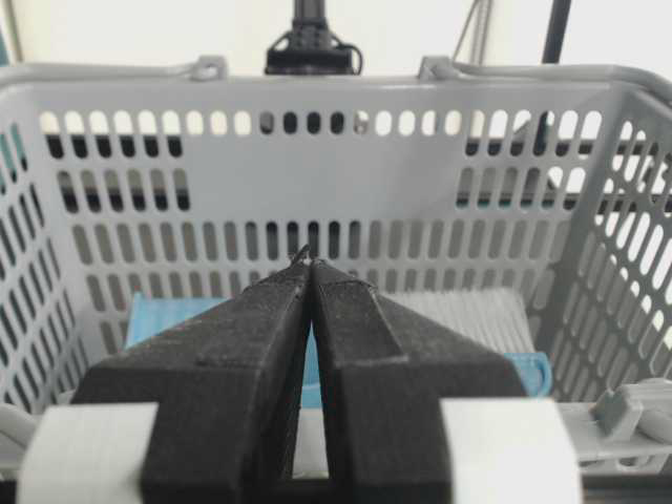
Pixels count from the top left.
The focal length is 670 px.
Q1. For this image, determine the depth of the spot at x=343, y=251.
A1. About 49.4cm.

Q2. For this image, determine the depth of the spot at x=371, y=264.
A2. About 50.3cm.

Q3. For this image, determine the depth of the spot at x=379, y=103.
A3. About 42.4cm.

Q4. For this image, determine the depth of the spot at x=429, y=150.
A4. About 45.3cm.

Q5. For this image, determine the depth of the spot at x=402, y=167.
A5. About 45.9cm.

